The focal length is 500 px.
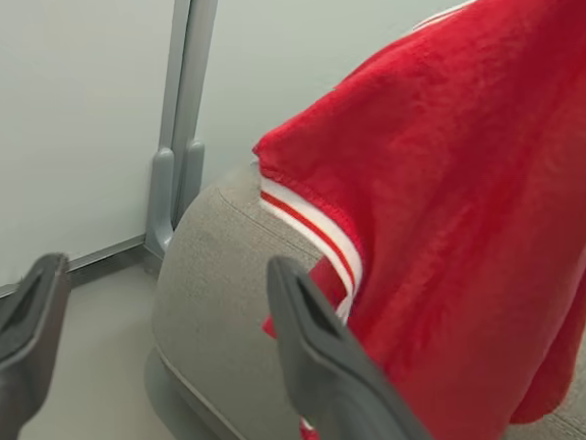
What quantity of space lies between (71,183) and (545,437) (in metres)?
0.59

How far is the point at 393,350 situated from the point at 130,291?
65.2cm

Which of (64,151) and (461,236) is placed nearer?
(461,236)

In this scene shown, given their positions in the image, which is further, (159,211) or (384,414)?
(159,211)

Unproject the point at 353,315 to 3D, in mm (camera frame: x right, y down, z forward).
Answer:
(29, 46, 252)

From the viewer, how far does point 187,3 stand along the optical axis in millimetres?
704

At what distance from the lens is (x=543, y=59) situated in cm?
21.6

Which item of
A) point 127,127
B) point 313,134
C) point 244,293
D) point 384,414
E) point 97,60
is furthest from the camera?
point 127,127

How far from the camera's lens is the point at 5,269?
2.059 feet

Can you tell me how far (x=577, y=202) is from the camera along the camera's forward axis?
22.0 cm

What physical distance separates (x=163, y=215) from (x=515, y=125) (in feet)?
2.23

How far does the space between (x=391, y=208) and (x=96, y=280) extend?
27.61 inches

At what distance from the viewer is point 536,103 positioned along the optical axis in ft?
0.73

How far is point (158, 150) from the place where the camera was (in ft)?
2.56

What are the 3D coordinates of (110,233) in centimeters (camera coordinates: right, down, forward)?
(-29.3, 2.0, 77.6)

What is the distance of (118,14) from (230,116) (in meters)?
0.32

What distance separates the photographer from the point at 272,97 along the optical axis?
0.97 m

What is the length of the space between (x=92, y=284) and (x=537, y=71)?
748 mm

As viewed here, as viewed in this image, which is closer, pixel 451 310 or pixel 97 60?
pixel 451 310

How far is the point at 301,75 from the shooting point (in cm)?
102.1

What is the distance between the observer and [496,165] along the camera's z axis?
0.23 metres

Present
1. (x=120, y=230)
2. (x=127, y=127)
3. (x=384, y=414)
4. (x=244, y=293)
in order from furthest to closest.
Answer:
(x=120, y=230) > (x=127, y=127) > (x=244, y=293) > (x=384, y=414)

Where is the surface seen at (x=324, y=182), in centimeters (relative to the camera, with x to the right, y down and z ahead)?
(1.4, -1.7, 24.1)
